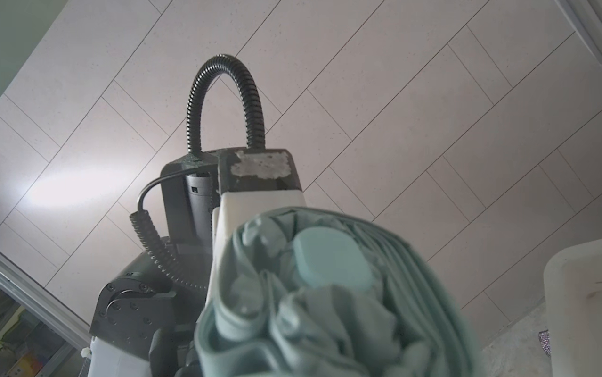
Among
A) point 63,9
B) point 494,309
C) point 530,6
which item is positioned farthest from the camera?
point 494,309

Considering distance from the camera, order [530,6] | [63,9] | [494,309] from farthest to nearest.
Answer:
1. [494,309]
2. [63,9]
3. [530,6]

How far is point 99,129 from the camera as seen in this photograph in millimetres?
598

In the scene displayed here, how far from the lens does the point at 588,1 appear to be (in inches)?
18.73

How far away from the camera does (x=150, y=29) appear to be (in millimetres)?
565

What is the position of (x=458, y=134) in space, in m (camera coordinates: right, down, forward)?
(0.279, -0.088, 0.560)

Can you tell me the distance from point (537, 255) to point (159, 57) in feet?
2.545

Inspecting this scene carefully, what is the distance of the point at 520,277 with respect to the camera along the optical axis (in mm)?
601

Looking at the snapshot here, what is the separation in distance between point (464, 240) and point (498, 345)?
190 mm

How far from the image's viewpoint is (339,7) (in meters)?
0.537

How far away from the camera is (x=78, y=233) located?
0.635 metres

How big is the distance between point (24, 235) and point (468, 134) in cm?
87.3

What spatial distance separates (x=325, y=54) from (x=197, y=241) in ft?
1.371

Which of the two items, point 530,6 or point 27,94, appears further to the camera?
point 27,94

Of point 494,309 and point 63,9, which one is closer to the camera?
point 63,9

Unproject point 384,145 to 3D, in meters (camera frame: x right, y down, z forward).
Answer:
(0.152, -0.071, 0.577)

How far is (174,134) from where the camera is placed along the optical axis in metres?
0.595

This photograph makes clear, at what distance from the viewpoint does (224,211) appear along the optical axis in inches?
4.83

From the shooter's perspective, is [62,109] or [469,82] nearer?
[469,82]

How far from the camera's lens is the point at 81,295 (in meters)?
0.658

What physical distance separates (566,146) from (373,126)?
1.096 ft

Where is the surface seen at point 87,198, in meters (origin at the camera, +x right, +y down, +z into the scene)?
(-0.414, 0.019, 0.621)

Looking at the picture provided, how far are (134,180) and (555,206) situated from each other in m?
0.785
